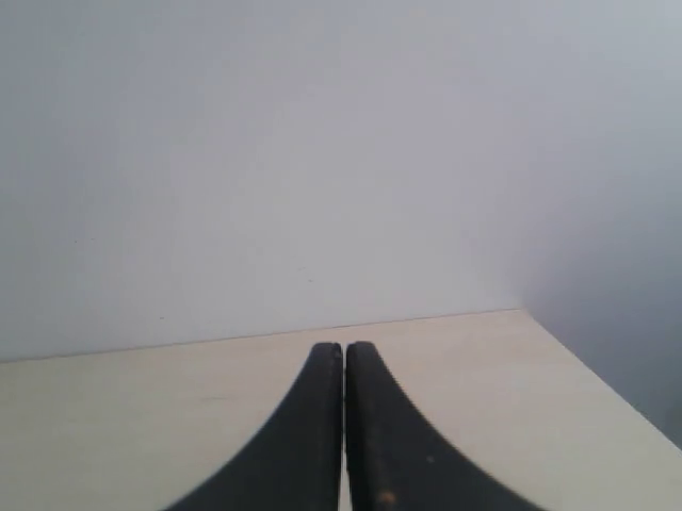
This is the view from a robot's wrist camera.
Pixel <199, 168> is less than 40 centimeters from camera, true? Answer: Nope.
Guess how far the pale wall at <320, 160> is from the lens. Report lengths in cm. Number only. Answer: 62.5
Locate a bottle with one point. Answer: Not in this picture.
